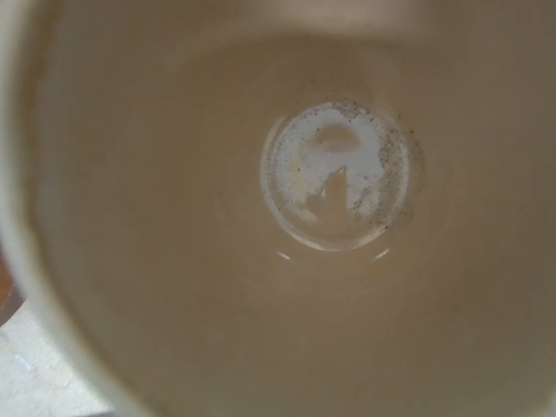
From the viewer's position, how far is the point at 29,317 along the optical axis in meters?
0.16

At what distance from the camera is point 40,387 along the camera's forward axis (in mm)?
161

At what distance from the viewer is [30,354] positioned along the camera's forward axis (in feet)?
0.53

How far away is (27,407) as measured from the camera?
0.532ft
